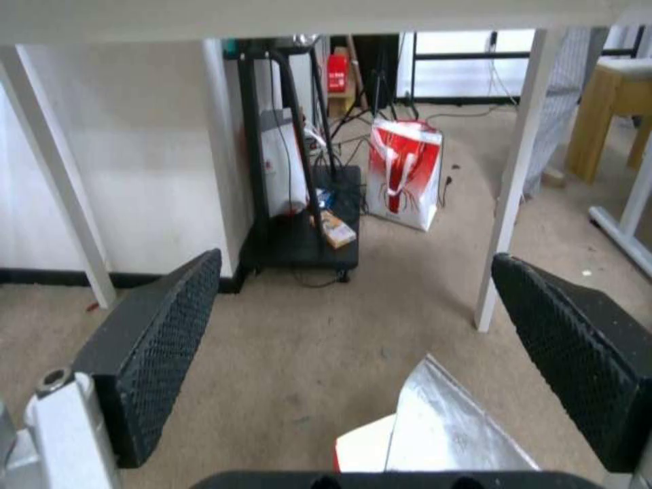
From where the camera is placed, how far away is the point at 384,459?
0.489 metres

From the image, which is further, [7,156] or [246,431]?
[7,156]

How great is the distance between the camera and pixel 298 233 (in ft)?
4.161

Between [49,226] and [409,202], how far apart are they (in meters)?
1.338

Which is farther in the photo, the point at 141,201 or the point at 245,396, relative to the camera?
the point at 141,201

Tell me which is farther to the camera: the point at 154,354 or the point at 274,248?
the point at 274,248

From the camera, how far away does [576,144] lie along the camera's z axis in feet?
5.905

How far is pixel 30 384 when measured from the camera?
91.3cm

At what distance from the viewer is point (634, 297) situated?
108.2cm

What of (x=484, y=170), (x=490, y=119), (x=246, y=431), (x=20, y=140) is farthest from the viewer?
(x=490, y=119)

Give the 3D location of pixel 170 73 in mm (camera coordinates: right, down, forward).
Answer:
(-429, -353, 885)

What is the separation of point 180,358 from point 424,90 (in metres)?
3.091

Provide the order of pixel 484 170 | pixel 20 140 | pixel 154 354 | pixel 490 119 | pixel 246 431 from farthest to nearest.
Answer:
1. pixel 490 119
2. pixel 484 170
3. pixel 20 140
4. pixel 246 431
5. pixel 154 354

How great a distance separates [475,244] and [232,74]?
1043mm

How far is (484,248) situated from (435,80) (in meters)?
1.868

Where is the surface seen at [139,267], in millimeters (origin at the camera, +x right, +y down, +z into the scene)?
(-668, 55, 1157)

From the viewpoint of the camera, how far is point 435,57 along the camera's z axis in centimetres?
249.2

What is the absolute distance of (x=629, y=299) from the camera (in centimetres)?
107.0

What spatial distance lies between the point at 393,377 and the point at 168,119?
836mm

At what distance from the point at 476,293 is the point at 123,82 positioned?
1197 mm

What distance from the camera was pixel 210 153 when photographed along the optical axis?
3.177 feet

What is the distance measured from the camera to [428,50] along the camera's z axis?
8.937 feet

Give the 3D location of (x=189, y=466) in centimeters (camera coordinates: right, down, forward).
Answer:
(-31.6, 37.6, 74.5)
